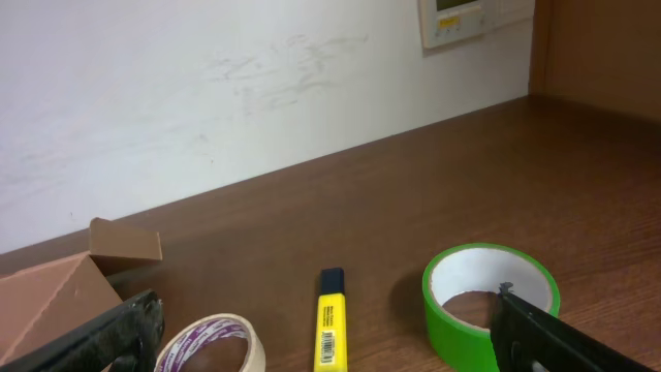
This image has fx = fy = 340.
the white tape roll near [221, 326] depth estimate = 31 centimeters
gripper advance needed to reach the green tape roll near [473, 267] = 15 centimeters
the yellow marker near [332, 311] along-axis offset from the jaw tips = 15 centimeters
